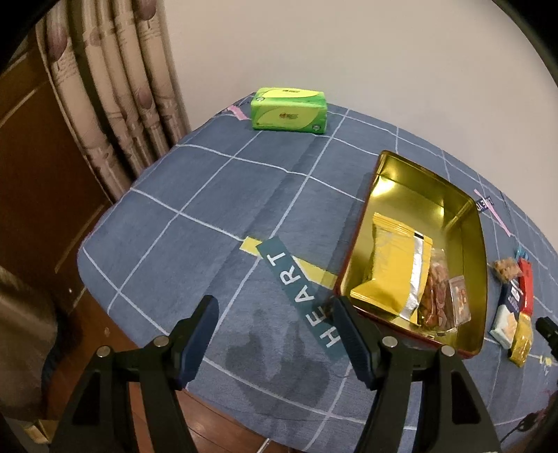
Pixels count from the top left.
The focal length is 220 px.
- How far is the surface at [323, 164] from where the picture was taken?
- 0.297 metres, roughly.
- Do you think the surface at [277, 130] or the surface at [332, 401] is closer to the camera?
- The surface at [332, 401] is closest.
- How far is the surface at [425, 204] from where the picture was taken?
- About 0.264 metres from the camera.
- So how far away from us is the surface at [279, 384] in this picture?
- Estimated at 0.153 metres.
